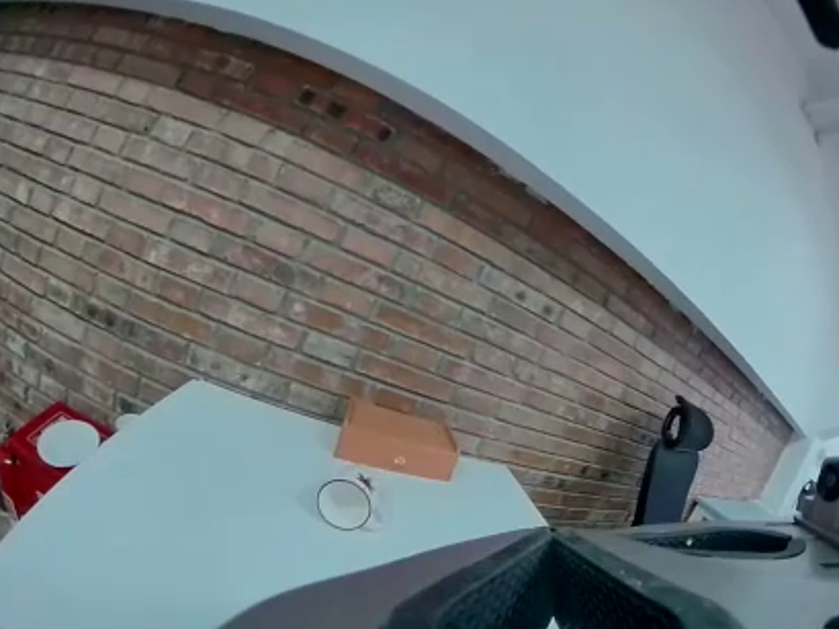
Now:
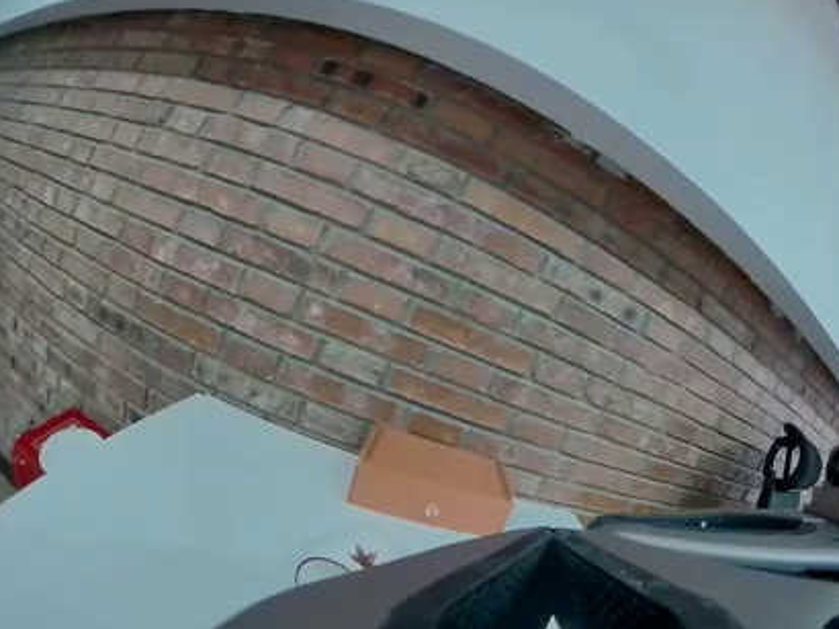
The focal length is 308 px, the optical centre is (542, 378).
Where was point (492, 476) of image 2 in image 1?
[442, 436]
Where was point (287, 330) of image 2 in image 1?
[274, 324]
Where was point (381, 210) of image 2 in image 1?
[353, 227]
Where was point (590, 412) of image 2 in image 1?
[517, 387]
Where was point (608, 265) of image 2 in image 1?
[531, 272]
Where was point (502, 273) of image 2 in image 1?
[447, 279]
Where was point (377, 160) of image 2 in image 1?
[349, 185]
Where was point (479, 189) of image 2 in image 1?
[431, 212]
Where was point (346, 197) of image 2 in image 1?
[324, 216]
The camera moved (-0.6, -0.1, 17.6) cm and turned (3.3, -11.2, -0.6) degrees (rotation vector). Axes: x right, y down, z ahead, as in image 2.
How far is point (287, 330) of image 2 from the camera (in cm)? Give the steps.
In image 1: (274, 324)
Lens distortion: too large to triangulate
Depth by eye ≈ 41.5 cm
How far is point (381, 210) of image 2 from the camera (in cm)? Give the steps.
In image 1: (353, 227)
Lens distortion: too large to triangulate
Depth by eye ≈ 42.3 cm
